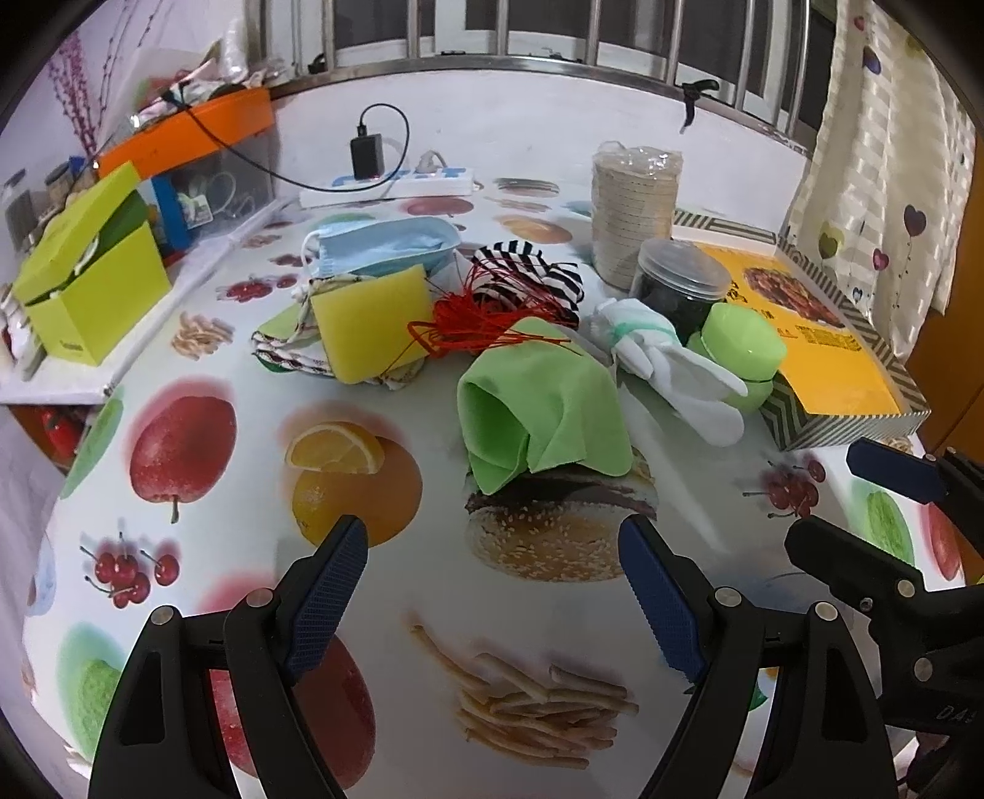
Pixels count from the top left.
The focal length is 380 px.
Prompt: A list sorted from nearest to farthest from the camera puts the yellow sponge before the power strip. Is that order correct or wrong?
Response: correct

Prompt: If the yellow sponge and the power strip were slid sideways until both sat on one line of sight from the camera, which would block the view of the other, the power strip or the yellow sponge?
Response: the yellow sponge

